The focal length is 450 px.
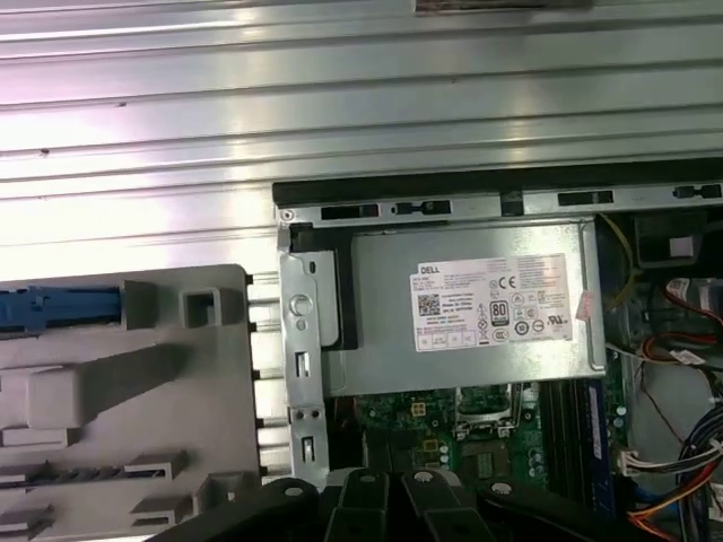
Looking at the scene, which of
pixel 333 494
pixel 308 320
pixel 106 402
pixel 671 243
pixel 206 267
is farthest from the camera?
pixel 206 267

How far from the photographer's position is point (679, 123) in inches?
15.38

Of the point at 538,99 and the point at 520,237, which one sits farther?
the point at 538,99

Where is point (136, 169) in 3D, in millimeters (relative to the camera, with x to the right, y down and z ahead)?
(-190, -91, 380)

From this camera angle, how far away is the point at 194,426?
36.5cm

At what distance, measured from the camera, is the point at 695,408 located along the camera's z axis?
0.378 meters

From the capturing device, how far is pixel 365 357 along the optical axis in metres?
0.216

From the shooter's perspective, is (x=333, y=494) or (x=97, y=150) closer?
(x=333, y=494)

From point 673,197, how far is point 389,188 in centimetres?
13.7

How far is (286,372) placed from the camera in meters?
0.203

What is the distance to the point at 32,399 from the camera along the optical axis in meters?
0.225

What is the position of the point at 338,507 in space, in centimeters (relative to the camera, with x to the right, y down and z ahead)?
(-0.4, 5.1, 9.8)

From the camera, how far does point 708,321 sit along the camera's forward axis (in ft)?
0.999

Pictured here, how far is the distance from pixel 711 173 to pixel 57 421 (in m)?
0.344

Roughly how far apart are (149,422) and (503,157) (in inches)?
14.58

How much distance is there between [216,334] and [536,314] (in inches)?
10.04

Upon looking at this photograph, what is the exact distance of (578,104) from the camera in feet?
1.278

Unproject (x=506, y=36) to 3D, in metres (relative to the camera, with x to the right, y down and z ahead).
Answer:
(0.130, -0.210, 0.390)

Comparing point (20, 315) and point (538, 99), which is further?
point (538, 99)

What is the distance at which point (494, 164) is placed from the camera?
38.6cm

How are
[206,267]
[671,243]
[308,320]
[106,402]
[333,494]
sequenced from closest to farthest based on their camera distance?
[333,494] → [308,320] → [671,243] → [106,402] → [206,267]

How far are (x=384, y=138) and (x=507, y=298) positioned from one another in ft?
0.710

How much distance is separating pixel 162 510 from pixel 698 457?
0.391 meters
